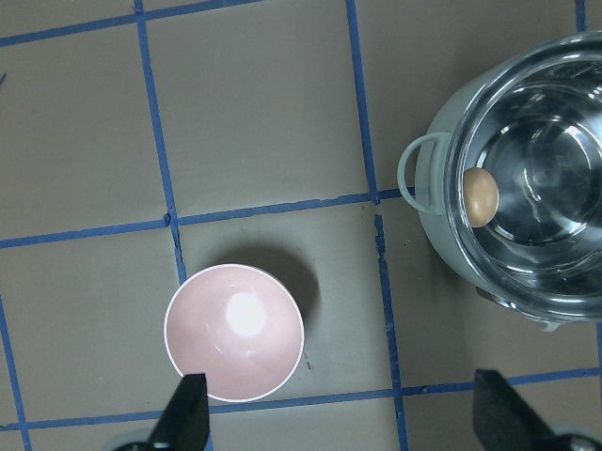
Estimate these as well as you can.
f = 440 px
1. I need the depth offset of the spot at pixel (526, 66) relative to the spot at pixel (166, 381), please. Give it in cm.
-18.6
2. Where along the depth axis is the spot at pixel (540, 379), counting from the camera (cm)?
51.4
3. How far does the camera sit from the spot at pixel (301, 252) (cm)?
51.7
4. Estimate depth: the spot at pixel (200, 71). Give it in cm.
50.2
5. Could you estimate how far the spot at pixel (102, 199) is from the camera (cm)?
52.6
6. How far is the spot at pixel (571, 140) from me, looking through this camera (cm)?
44.9
